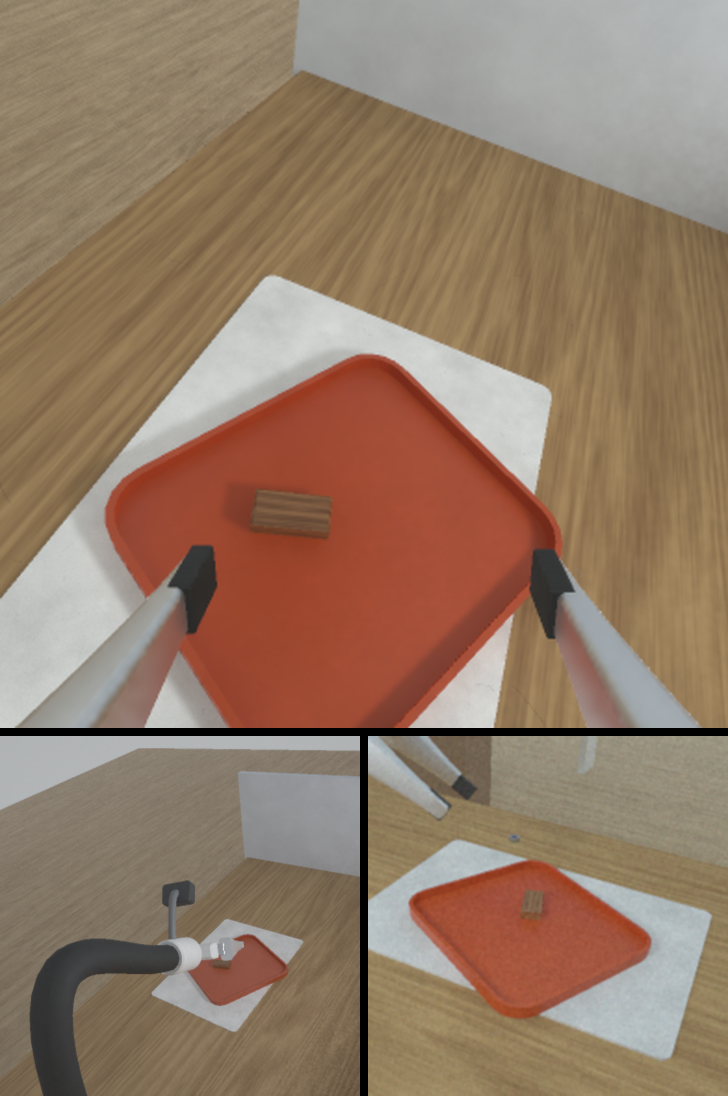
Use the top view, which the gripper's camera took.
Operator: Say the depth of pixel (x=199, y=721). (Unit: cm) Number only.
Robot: 25.0
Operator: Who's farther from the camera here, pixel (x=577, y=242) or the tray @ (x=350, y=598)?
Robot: pixel (x=577, y=242)
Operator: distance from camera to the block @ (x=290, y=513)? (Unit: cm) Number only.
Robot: 30.6
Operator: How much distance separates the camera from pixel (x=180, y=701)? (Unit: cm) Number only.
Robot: 25.3
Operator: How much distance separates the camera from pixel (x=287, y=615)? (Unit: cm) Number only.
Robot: 28.3
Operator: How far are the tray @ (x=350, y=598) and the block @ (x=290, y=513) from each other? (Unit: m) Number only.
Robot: 0.055
